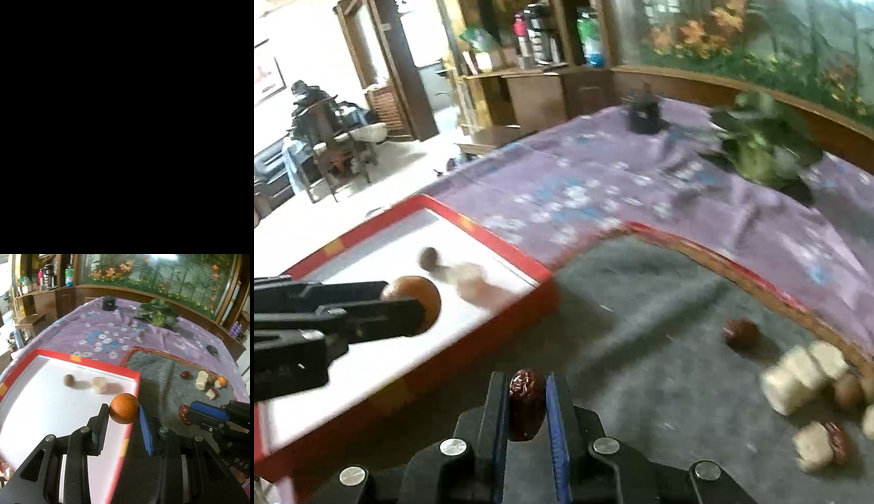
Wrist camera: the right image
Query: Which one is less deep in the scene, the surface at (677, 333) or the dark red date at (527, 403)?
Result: The dark red date at (527, 403) is closest.
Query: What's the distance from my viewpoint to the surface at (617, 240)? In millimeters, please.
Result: About 291 mm from the camera.
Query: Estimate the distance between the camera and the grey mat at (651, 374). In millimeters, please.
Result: I'd estimate 190 mm.
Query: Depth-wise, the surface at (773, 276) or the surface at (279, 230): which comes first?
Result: The closer one is the surface at (773, 276).
